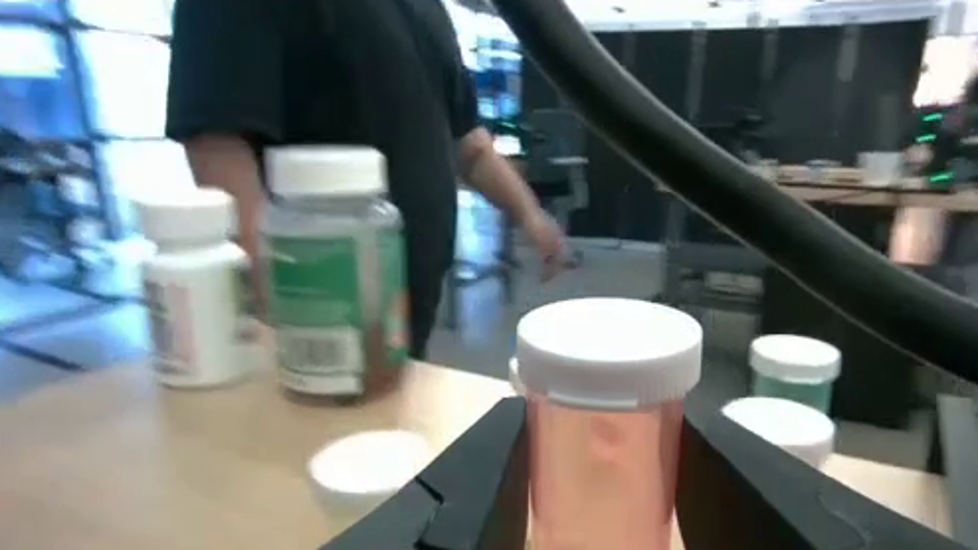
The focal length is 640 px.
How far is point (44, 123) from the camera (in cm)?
408.6
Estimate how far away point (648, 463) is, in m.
0.09
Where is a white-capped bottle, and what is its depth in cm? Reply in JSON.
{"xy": [196, 293], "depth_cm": 30.4}
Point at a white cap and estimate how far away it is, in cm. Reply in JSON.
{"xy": [606, 349], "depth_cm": 8.9}
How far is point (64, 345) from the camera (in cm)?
299.7
